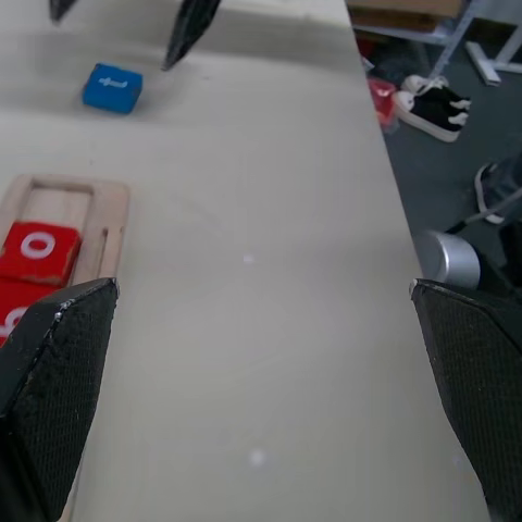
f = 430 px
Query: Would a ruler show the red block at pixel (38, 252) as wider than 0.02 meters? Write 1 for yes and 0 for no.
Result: 1
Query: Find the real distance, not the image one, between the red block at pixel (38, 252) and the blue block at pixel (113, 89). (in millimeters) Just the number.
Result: 118
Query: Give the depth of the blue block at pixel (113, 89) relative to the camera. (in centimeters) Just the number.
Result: 25.5
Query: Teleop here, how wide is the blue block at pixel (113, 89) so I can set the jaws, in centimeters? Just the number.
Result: 3.0
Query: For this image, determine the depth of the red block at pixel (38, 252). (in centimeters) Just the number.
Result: 19.3
